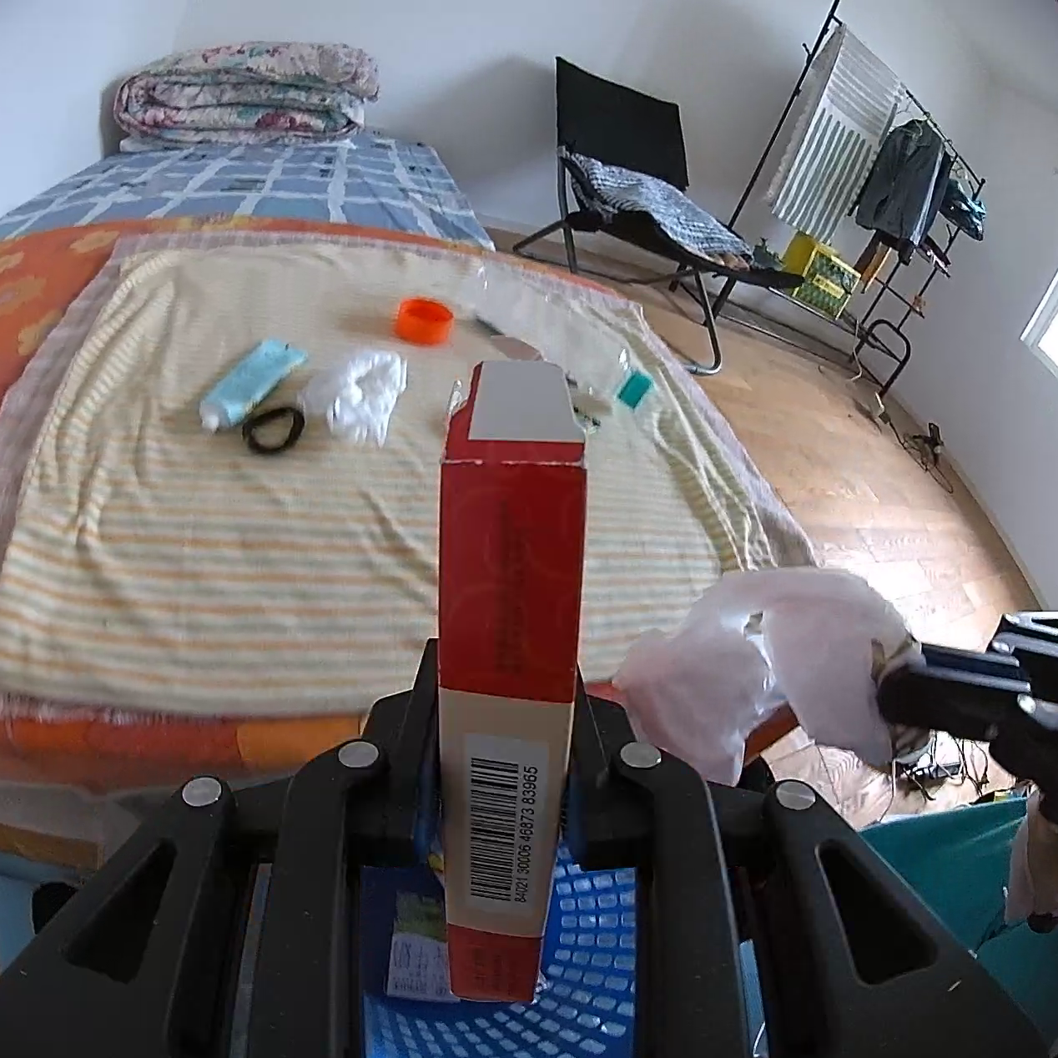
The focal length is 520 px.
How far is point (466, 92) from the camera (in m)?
1.299
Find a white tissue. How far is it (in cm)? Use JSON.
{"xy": [364, 396], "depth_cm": 30.2}
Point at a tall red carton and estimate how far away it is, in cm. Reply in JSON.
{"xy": [512, 600], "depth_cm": 7.3}
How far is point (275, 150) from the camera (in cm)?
94.1
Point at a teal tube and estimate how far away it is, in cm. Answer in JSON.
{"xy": [255, 380], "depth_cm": 29.7}
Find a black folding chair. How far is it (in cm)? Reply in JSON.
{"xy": [622, 123], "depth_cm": 129.3}
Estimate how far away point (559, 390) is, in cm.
9.0
